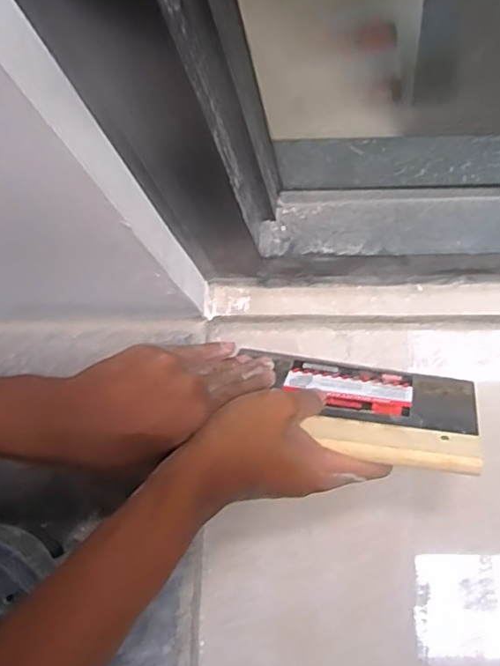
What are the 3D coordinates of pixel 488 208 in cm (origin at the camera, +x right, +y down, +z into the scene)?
(17.9, -9.4, 41.6)

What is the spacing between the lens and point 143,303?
1.519ft

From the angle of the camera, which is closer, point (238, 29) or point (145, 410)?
point (238, 29)

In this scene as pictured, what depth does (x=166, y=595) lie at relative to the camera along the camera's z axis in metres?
0.420

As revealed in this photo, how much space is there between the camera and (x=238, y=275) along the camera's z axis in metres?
0.475

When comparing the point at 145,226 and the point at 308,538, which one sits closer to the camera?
the point at 145,226

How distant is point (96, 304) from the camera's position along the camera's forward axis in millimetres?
467

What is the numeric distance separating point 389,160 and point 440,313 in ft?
0.404

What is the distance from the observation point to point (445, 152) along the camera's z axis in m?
0.438

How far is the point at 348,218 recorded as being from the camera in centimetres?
43.7

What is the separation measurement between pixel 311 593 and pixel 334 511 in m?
0.066

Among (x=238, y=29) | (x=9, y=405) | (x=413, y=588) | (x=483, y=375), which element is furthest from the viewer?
(x=483, y=375)

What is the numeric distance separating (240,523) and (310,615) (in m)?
0.090

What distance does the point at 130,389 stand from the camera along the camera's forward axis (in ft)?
1.212

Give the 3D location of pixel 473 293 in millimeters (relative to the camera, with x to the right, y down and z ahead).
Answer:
(182, -32, 445)

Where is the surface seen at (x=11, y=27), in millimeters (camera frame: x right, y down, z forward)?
(-83, -109, 247)

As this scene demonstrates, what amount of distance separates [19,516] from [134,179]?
0.907 ft

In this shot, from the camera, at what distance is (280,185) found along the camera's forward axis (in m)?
0.447

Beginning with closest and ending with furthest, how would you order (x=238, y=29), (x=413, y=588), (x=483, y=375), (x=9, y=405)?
(x=238, y=29) → (x=9, y=405) → (x=413, y=588) → (x=483, y=375)

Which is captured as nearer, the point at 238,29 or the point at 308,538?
the point at 238,29

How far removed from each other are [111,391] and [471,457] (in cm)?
23.1

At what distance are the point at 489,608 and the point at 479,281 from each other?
10.25 inches

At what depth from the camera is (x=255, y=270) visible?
0.466 metres
